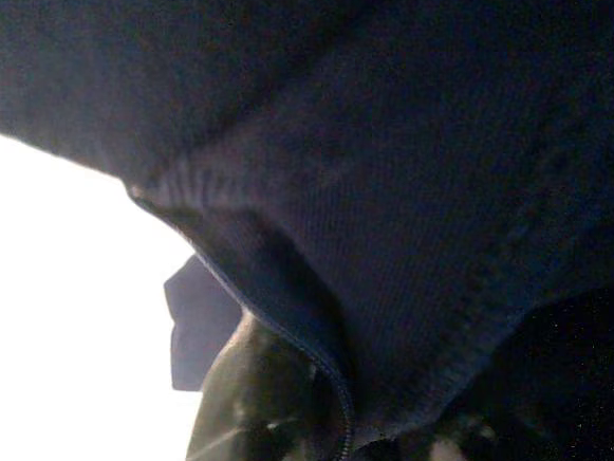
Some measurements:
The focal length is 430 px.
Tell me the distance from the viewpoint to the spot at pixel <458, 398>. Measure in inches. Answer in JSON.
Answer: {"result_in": 2.2}
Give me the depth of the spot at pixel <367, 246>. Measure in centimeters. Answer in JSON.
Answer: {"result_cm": 6.0}
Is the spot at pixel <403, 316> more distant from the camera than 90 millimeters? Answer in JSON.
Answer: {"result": false}
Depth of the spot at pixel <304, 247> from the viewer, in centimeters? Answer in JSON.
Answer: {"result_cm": 6.3}
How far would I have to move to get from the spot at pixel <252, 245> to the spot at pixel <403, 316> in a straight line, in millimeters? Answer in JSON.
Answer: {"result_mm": 25}
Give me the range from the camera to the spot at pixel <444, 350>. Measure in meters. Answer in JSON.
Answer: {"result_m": 0.059}
